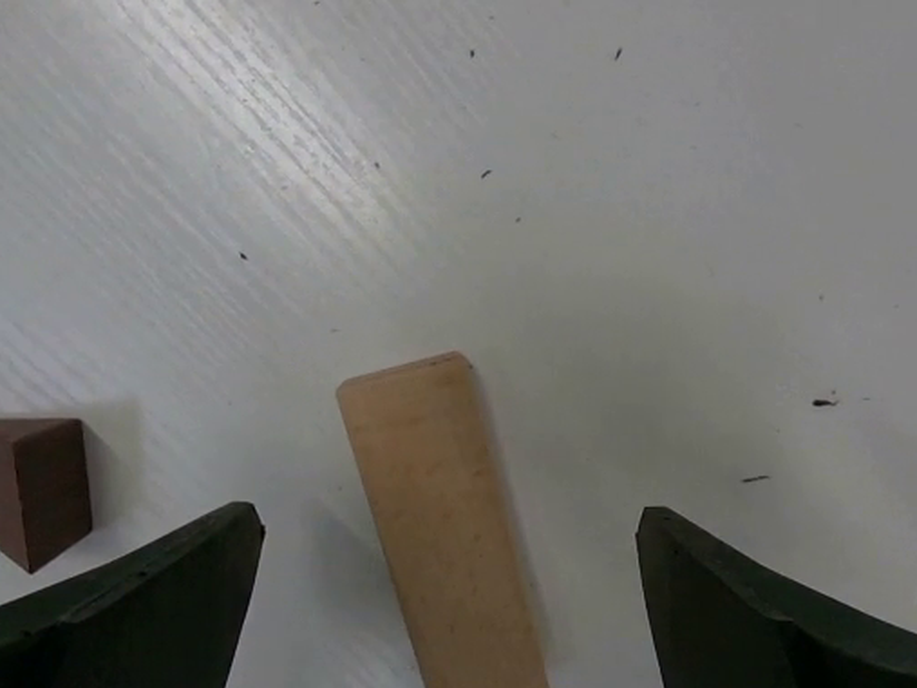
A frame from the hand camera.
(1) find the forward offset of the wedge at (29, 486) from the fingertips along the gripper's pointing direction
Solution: Estimated 0.8 centimetres.
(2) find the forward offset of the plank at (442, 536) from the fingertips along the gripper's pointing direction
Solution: Estimated 0.8 centimetres.
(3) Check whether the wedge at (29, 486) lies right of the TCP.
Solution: nope
